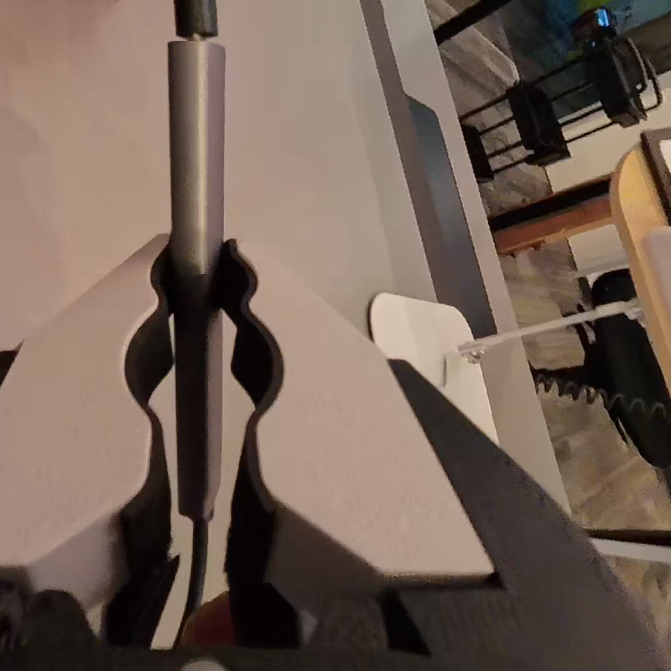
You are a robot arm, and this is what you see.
Need depth of the slim grey hub near (195,148) from the camera. No need to be exact. Answer in a sentence.
Answer: In this image, the depth of the slim grey hub near (195,148) is roughly 4in.
Say whether the spot at pixel (562,242) sits closer to the lens than the spot at pixel (49,623) does. (Y/N)
Answer: N
Say which is more distant from the camera: the spot at pixel (45,634) or the spot at pixel (480,293). Answer in a sentence.
Answer: For the spot at pixel (45,634) versus the spot at pixel (480,293), the deeper object is the spot at pixel (480,293).
